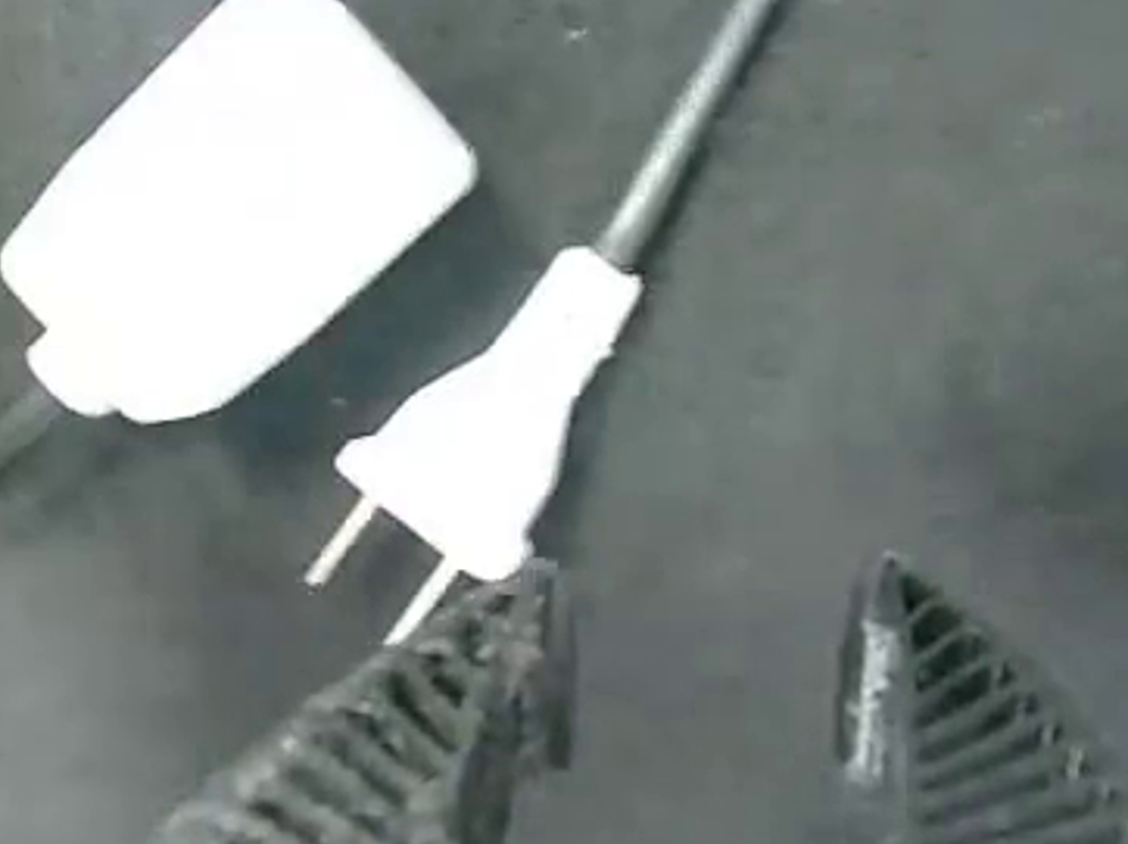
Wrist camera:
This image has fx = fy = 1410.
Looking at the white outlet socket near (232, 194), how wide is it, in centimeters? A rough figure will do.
3 centimeters.
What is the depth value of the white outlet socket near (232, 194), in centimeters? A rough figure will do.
16 centimeters.
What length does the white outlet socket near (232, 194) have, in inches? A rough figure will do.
2 inches.
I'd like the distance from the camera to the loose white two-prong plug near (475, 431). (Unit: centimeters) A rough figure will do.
17 centimeters.
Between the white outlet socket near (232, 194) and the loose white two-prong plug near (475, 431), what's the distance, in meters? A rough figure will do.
0.04 meters.
